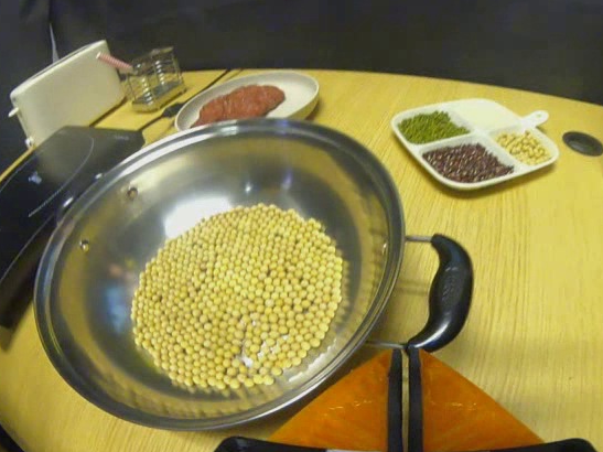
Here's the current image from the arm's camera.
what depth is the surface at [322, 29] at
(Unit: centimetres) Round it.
55 centimetres
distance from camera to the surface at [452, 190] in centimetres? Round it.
31 centimetres
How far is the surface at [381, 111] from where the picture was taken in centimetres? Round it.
45 centimetres
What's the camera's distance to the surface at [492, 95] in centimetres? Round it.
45 centimetres
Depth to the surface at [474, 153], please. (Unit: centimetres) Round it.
33 centimetres
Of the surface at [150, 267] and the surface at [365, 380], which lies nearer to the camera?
The surface at [365, 380]
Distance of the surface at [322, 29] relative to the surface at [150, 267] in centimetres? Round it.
53 centimetres
